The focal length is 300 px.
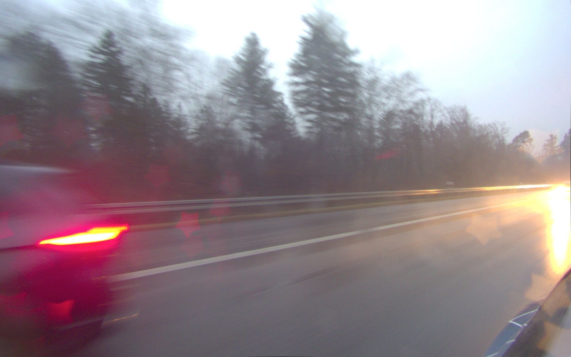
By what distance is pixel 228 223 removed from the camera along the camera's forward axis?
31.5 feet

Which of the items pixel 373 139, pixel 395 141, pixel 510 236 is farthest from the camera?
pixel 395 141

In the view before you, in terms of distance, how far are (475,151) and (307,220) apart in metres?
39.0

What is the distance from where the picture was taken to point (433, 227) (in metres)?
8.84

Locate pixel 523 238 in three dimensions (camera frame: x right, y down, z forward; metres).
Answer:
(6.09, 1.53, 7.45)

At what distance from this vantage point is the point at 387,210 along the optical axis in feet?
43.9

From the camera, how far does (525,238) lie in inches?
292

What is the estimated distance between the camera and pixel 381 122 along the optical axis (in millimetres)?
41647

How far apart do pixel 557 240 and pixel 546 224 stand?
3489 mm

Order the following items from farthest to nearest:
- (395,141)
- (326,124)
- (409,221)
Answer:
1. (395,141)
2. (326,124)
3. (409,221)

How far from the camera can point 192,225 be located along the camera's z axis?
9.16 m

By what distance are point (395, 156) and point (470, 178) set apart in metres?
13.2

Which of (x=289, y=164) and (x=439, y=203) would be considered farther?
(x=289, y=164)

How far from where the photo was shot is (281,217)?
37.3 feet

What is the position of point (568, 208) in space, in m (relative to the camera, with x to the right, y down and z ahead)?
(14.40, 1.61, 14.84)

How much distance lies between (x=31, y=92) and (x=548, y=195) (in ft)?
153

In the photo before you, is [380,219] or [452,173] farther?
[452,173]

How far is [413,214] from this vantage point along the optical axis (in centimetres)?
1235

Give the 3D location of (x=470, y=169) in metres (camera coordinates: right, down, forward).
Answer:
(27.76, -0.85, 43.35)

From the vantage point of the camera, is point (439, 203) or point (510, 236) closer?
point (510, 236)

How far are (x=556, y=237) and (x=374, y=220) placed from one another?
470 cm

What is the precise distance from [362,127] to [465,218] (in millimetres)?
36392

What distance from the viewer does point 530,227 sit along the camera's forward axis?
9182 mm
